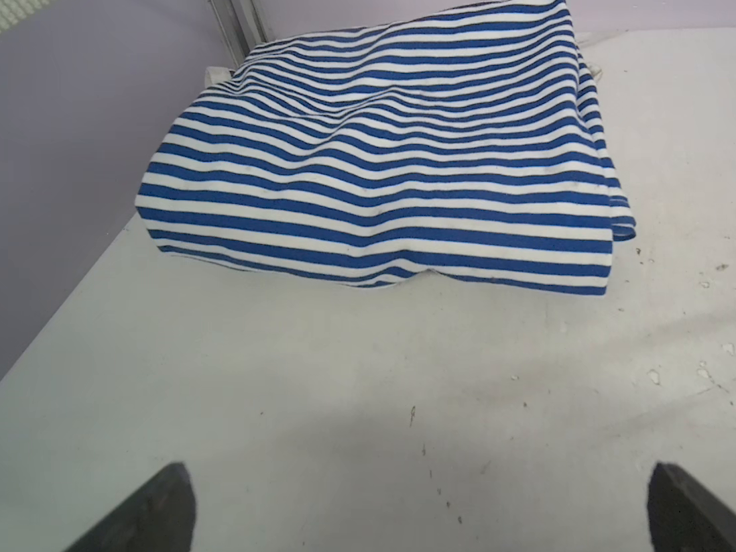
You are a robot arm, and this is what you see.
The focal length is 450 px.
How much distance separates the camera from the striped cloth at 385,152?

211 mm

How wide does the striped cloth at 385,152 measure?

211 mm

